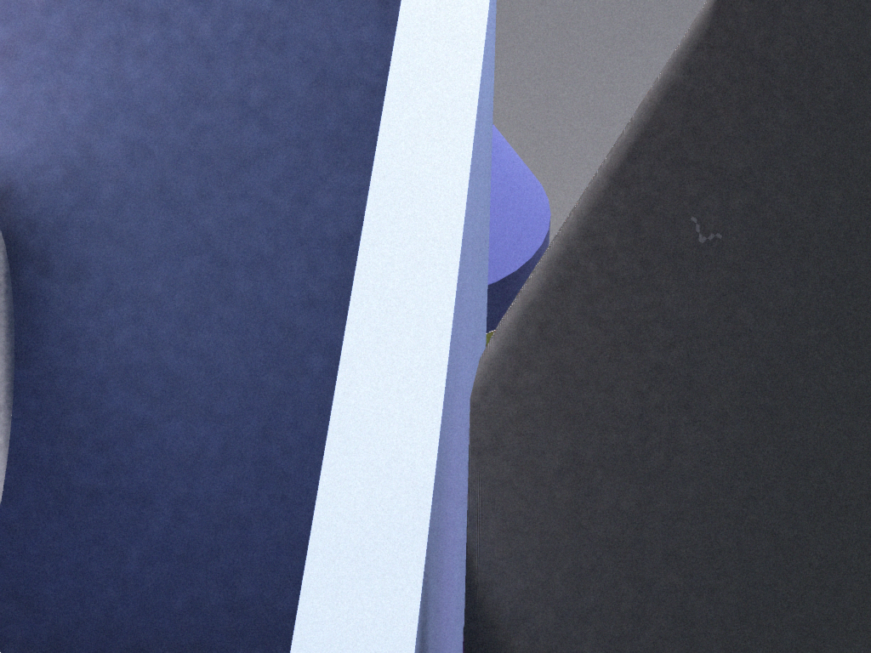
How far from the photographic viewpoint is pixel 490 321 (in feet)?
1.45

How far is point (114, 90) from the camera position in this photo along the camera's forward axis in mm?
375

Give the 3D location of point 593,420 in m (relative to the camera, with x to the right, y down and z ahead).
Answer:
(0.015, 0.009, 0.227)

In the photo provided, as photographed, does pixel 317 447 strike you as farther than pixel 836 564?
Yes

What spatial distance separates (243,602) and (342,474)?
187mm

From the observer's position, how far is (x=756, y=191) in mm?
212

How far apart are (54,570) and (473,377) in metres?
0.12

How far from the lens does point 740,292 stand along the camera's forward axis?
21.4 centimetres

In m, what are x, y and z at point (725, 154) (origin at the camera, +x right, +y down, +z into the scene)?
(0.026, -0.016, 0.214)

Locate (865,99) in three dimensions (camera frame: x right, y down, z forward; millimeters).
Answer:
(38, -20, 206)

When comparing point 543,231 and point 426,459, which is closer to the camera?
point 426,459

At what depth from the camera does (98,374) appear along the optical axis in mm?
414

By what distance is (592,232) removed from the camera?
0.759 feet

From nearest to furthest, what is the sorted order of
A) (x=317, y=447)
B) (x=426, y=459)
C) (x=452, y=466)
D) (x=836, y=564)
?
(x=836, y=564)
(x=426, y=459)
(x=452, y=466)
(x=317, y=447)

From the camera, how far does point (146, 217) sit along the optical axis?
391mm

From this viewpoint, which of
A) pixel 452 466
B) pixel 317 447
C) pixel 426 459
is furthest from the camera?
pixel 317 447

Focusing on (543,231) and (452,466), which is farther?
(543,231)

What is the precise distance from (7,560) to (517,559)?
0.746ft

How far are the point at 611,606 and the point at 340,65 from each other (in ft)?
0.53

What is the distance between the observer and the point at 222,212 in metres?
0.39

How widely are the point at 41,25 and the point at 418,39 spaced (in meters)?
0.07

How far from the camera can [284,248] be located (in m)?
0.39

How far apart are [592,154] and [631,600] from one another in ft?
6.45
